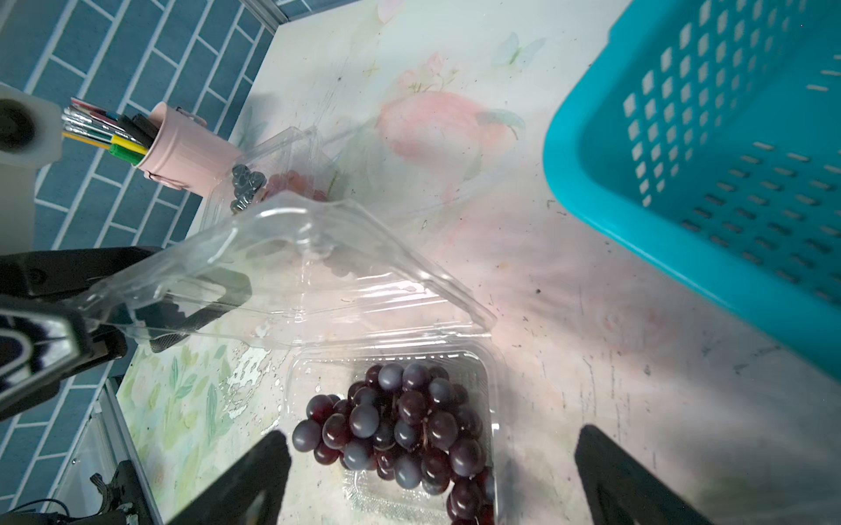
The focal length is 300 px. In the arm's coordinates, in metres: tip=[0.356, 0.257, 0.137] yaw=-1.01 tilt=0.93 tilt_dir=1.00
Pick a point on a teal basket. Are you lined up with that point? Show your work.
Teal basket: pixel (693, 152)
Going straight down, the gripper lands at: (515, 412)
Gap right in the picture: about 0.122 m
Gap up in the picture: about 0.137 m
Picture right, in the arm's axes = (cos(yaw), sin(yaw)) = (cos(-1.01), sin(-1.01)) = (0.532, -0.847)
Picture up, in the arm's axes = (-sin(yaw), cos(yaw)) = (0.847, 0.532)
Move = gap right * picture right + gap up * picture up = 0.122 * (0.532, -0.847) + 0.137 * (0.847, 0.532) = (0.181, -0.030) m
Target = tip + move = (0.356, 0.257) + (0.181, -0.030) = (0.537, 0.227) m
Distance to move = sqrt(0.181^2 + (-0.030)^2) = 0.183 m
Lined up (within 0.02 m)? 0.183 >= 0.02, so no
